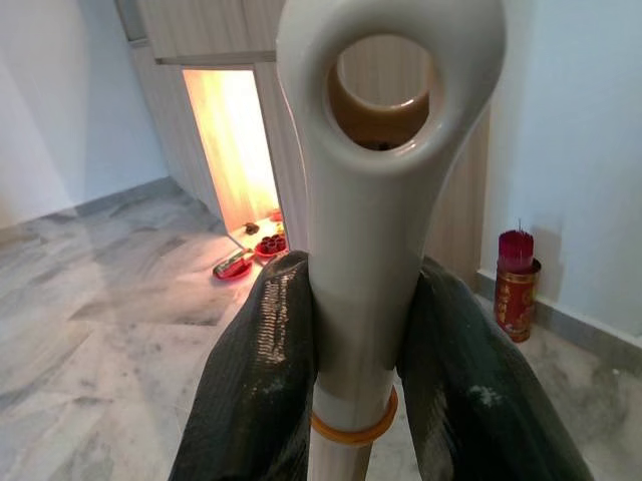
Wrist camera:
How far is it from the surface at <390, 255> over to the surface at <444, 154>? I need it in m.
0.018 m

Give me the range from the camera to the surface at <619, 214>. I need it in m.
0.841 m

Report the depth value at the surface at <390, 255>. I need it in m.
0.067 m

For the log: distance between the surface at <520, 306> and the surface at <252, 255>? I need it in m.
0.951 m

